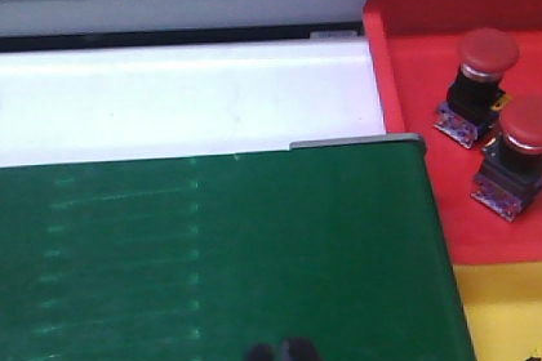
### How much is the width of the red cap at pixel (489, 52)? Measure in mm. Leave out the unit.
36

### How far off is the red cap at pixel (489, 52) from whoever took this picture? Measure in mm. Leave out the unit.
395

